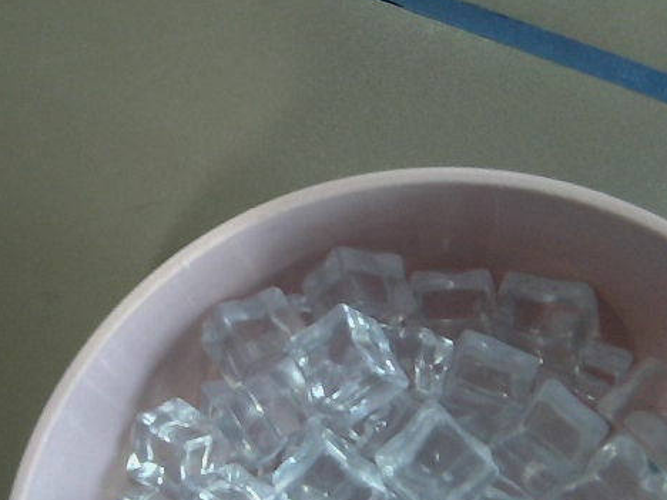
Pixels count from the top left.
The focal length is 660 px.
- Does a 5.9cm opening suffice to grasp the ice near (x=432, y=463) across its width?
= yes
